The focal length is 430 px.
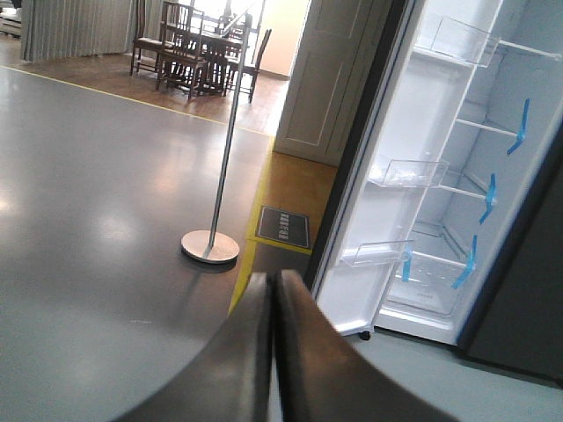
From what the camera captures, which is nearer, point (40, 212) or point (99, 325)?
point (99, 325)

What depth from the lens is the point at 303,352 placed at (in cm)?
7.7

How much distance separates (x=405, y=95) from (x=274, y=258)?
1.149 meters

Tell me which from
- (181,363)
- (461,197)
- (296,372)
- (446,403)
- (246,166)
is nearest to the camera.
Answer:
(296,372)

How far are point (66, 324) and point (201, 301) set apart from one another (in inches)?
18.56

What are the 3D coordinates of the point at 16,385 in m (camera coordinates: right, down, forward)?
(-0.667, 0.507, 1.149)

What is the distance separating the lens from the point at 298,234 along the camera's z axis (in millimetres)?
2460

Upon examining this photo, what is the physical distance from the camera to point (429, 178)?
4.503ft

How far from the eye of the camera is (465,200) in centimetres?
187.3

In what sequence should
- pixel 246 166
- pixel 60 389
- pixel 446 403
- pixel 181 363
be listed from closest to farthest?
pixel 60 389 → pixel 181 363 → pixel 446 403 → pixel 246 166

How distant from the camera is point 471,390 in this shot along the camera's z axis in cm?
155.4

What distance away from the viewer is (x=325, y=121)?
13.344 ft

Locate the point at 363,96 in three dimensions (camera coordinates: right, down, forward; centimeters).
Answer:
(26.2, -27.1, 122.3)

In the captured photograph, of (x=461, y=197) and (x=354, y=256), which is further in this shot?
(x=461, y=197)

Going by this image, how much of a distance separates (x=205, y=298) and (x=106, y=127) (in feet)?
7.439

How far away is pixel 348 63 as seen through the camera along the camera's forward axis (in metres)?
3.857

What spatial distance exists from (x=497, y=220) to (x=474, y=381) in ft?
1.960

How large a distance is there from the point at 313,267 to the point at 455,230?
0.843 m

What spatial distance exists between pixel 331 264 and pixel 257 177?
6.386ft

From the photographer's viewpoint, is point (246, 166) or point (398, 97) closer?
point (398, 97)

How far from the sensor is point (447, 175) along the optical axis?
6.463ft

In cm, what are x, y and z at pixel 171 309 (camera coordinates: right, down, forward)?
(-35.9, 42.4, 158.0)

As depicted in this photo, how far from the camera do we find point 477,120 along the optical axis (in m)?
1.885
